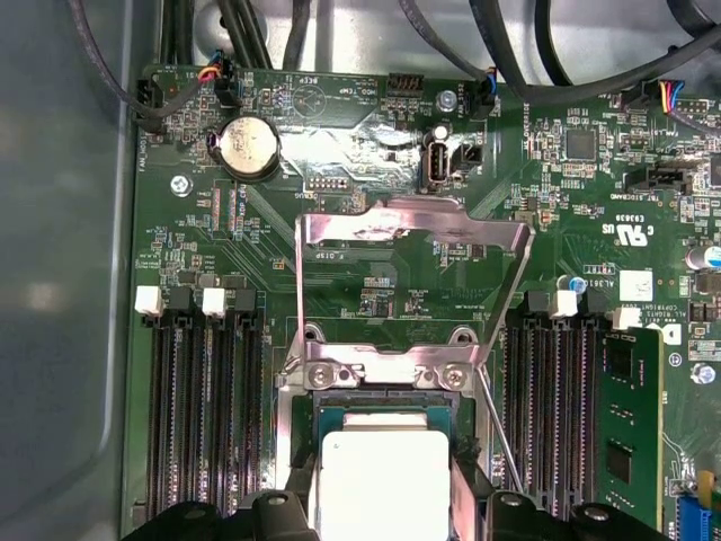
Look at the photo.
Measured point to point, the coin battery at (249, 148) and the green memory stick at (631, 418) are 16 cm apart.
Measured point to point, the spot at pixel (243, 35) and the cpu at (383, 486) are 17 cm apart.
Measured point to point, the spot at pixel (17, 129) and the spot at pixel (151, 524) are 9 cm apart.
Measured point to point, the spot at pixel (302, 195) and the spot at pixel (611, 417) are 13 cm apart.
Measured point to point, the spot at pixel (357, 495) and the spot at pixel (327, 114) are 13 cm apart.
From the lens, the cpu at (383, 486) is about 14 cm away.
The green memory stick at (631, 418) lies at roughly 14 cm from the camera.
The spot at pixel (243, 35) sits 17 cm from the camera.
